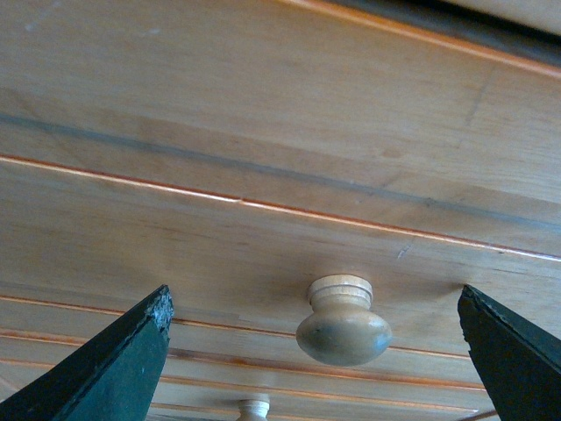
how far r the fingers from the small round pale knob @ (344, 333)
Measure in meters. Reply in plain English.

The Euclidean distance from the gripper fingertips to the small round pale knob @ (344, 333) is 0.017 meters.

